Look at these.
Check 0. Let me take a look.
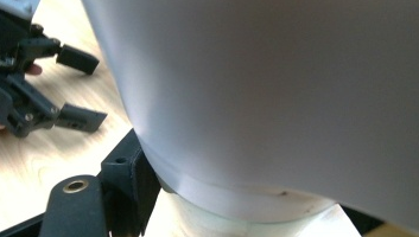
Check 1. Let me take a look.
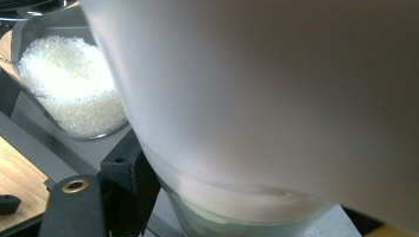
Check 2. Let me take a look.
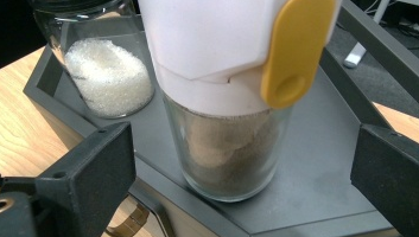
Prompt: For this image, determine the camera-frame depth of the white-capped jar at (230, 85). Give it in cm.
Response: 7.7cm

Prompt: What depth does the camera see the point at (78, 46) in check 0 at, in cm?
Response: 35.4cm

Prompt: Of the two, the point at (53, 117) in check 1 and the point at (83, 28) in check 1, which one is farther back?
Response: The point at (53, 117) in check 1

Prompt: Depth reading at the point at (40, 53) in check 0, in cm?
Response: 26.1cm

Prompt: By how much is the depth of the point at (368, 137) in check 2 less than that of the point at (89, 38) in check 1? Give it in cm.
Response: 3.6cm

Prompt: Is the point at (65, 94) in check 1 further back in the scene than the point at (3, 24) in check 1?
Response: Yep

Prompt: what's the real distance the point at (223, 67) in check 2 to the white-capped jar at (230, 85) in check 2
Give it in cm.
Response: 0.9cm

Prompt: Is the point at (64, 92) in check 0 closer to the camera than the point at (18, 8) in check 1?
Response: Nope

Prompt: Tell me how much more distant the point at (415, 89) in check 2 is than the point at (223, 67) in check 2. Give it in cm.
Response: 7.0cm

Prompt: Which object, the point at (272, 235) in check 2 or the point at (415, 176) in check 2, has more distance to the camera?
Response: The point at (272, 235) in check 2

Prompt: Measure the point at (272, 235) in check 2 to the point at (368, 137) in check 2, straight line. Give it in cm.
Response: 6.4cm

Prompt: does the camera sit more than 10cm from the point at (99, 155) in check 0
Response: Yep

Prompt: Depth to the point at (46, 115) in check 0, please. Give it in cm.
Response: 19.6cm

